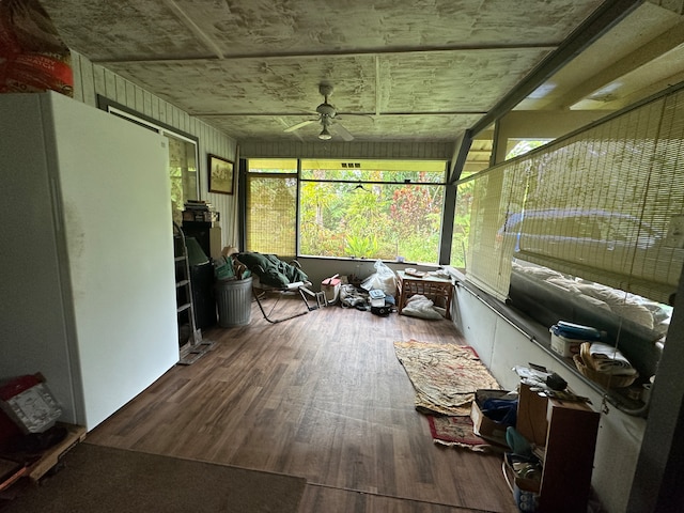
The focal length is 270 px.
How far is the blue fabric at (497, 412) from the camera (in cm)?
180.7
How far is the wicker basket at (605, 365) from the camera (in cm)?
135.8
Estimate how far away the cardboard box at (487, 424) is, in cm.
175.6
